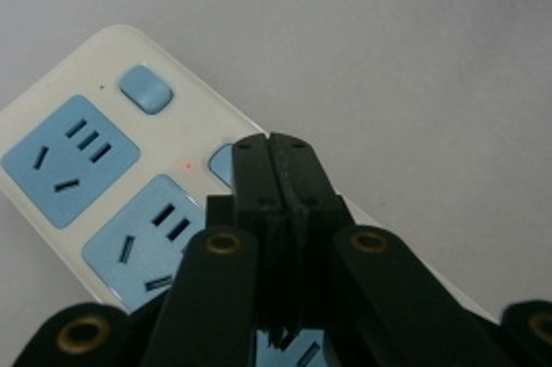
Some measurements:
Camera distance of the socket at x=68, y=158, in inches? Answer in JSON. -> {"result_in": 5.6}
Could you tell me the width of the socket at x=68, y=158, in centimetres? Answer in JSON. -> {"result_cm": 3.3}
